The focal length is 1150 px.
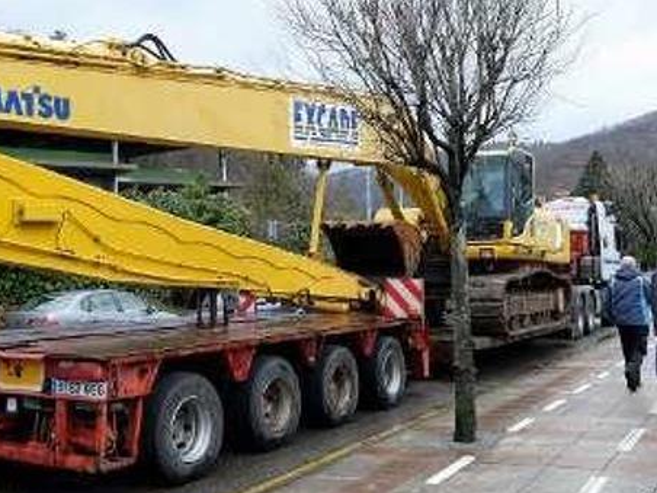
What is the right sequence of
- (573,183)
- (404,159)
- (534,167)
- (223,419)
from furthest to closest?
1. (573,183)
2. (534,167)
3. (404,159)
4. (223,419)

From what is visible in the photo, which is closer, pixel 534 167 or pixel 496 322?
pixel 496 322

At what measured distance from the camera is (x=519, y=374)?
1676cm

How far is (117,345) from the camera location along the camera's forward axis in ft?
30.5

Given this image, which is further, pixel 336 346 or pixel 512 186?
pixel 512 186

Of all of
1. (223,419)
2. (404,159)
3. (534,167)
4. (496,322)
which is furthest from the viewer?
(534,167)

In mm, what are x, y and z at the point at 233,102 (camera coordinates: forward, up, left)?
(10443, 1310, 867)

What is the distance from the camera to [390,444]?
10.5 m

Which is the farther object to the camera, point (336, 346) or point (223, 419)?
point (336, 346)

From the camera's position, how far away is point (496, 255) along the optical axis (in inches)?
680

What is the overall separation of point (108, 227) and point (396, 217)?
19.9 ft

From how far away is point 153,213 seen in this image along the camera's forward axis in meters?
9.75

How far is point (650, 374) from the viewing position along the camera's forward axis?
1622 centimetres

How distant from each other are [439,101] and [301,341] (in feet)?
8.63

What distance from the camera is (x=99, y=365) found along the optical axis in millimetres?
8178

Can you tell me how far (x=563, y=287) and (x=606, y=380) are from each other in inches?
192

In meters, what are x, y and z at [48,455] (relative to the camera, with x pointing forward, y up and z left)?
(8.32, -1.53, 2.04)

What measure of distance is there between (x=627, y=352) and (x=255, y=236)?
20.7m

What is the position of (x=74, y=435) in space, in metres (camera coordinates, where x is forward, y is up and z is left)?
(8.33, -1.38, 1.85)

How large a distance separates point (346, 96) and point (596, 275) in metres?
15.9

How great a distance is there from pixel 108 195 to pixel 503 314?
303 inches

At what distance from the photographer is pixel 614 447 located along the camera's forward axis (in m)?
10.2

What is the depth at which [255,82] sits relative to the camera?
1073cm
